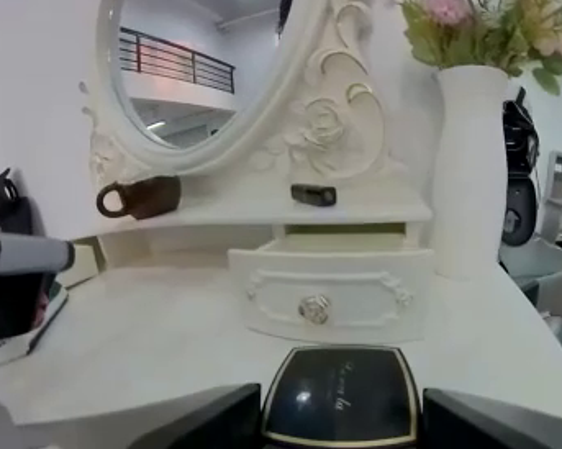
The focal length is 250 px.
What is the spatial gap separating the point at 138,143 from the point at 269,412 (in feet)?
1.788

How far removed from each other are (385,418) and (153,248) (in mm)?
508

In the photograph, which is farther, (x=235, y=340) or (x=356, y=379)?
(x=235, y=340)

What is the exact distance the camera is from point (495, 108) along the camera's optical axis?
0.622 ft

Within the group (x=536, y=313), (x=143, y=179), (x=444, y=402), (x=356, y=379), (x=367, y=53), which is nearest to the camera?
(x=444, y=402)

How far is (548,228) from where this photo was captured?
227.4cm

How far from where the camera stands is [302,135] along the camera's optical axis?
1.196 ft

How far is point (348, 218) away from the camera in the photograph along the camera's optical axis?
0.771 ft

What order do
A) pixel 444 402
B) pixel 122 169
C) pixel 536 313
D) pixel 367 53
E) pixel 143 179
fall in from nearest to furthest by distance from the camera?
pixel 444 402 → pixel 536 313 → pixel 367 53 → pixel 143 179 → pixel 122 169

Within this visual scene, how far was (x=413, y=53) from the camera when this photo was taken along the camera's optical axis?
232 mm

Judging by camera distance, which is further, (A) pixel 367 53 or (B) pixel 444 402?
(A) pixel 367 53

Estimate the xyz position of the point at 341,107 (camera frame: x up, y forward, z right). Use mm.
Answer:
(166, 331, 78)

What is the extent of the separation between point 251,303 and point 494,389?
20.3 cm

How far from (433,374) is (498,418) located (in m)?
0.107

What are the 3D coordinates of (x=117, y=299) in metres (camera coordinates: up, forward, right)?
(-0.103, 0.352, -0.256)

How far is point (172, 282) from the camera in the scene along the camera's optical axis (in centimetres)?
36.9

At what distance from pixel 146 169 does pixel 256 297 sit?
16.15 inches

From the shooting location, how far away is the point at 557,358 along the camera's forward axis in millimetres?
97

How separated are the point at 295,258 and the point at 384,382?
0.371 ft

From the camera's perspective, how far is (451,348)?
148 millimetres

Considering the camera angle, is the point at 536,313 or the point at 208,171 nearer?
the point at 536,313

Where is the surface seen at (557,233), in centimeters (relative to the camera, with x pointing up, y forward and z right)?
(6.6, 216.3, 383.5)

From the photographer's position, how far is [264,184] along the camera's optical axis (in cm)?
41.3
